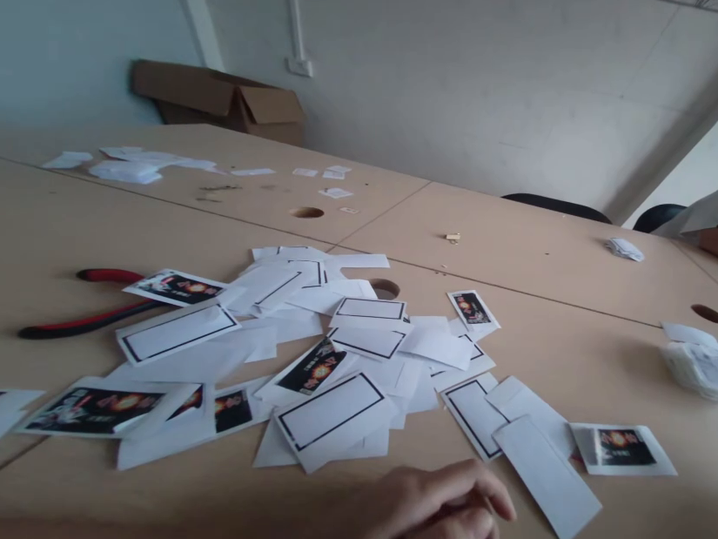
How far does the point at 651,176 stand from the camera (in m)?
1.073

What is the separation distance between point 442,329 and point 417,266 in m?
0.143

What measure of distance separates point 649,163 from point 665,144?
11.7 centimetres

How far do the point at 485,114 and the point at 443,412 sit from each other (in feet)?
5.792

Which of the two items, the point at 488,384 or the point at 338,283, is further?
the point at 338,283

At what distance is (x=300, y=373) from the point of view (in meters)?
0.254

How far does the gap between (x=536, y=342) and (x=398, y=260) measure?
236mm

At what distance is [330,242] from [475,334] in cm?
27.3

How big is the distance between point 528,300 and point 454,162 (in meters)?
1.547

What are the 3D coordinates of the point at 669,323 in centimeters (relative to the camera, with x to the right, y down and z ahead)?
(44.3, 10.7, 28.0)

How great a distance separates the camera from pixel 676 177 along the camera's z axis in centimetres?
169.9

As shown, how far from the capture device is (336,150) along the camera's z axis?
1705 millimetres

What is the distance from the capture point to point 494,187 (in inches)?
58.95

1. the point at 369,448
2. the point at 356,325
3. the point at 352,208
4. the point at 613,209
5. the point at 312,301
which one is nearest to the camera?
the point at 369,448

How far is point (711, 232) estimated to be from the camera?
0.475m

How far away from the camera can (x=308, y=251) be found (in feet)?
1.354

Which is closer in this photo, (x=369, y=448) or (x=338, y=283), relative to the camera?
(x=369, y=448)

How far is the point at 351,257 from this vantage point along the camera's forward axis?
404mm

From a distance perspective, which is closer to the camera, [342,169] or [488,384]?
[488,384]

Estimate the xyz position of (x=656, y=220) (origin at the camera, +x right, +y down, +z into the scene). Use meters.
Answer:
(1.171, -0.269, 0.796)

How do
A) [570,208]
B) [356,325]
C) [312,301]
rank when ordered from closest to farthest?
[356,325]
[312,301]
[570,208]

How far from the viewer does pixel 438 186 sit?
720 mm

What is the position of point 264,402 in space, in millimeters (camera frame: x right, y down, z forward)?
(-64, 129, 235)
